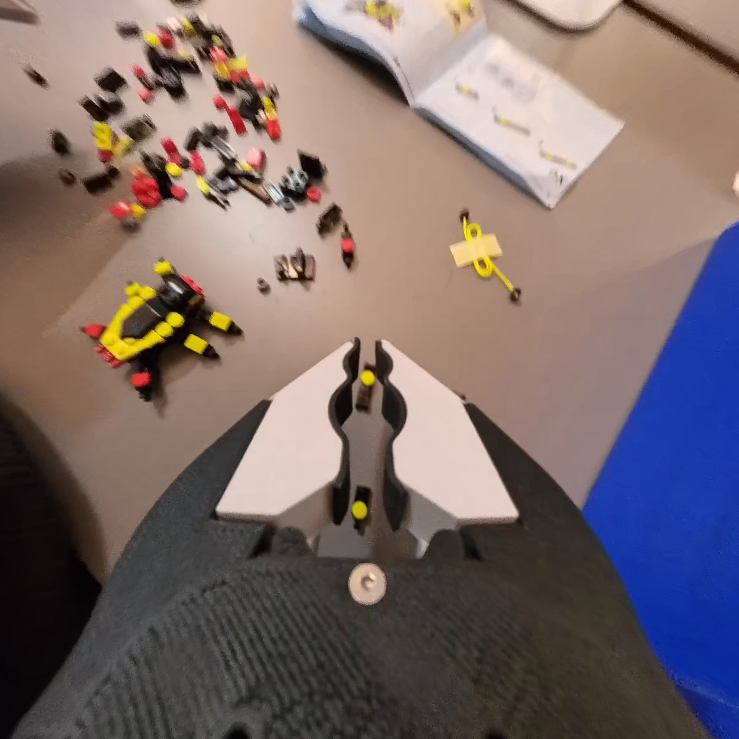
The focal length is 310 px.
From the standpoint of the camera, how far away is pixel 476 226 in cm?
21.8

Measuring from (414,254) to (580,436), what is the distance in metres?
0.158

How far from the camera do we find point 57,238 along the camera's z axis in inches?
8.19

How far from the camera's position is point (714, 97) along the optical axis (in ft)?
0.839

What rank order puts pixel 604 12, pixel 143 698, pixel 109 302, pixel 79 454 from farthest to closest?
pixel 604 12
pixel 109 302
pixel 79 454
pixel 143 698

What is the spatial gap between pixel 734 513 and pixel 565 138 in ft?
0.871

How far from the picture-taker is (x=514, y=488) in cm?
6.9

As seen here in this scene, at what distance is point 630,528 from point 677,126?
0.314m

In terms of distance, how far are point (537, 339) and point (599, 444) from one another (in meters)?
0.074

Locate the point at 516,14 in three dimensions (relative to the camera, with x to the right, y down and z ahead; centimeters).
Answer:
(12.8, -30.8, 26.9)

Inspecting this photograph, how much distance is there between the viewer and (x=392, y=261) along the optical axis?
213mm

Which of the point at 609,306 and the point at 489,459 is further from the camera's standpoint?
the point at 609,306

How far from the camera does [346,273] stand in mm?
210

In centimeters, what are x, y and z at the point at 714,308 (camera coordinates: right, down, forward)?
(20.1, -3.6, 18.1)

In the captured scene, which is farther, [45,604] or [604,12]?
[604,12]

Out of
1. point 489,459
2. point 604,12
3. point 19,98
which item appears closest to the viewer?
point 489,459

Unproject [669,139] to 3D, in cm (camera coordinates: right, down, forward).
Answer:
(23.7, -18.2, 24.5)

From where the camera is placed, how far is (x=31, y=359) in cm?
18.9

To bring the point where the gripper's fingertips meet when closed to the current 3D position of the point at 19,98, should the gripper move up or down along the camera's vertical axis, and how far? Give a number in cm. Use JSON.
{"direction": "up", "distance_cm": 18.8}

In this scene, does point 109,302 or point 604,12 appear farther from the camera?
point 604,12

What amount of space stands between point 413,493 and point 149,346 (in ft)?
0.582

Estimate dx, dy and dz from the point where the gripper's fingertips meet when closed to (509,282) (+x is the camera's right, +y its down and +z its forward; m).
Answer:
(0.096, -0.045, 0.060)

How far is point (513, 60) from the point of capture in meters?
0.253

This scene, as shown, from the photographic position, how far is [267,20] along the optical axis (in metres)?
0.258

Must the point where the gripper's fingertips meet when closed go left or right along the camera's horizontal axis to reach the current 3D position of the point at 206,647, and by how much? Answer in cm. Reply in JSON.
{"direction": "left", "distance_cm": 2.3}

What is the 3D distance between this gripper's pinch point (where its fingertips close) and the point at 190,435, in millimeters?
122

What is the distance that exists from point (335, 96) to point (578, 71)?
0.666 feet
